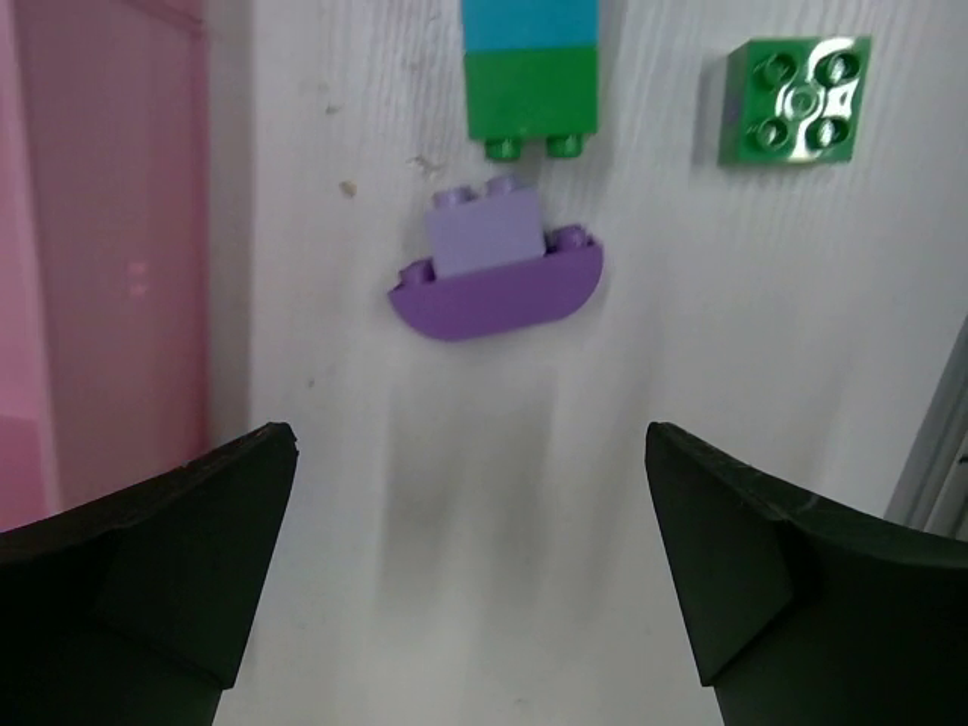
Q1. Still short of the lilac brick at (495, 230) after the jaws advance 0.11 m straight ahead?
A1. nope

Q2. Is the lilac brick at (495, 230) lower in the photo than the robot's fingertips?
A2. nope

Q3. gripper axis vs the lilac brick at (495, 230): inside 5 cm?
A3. yep

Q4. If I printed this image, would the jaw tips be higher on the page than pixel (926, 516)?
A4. yep

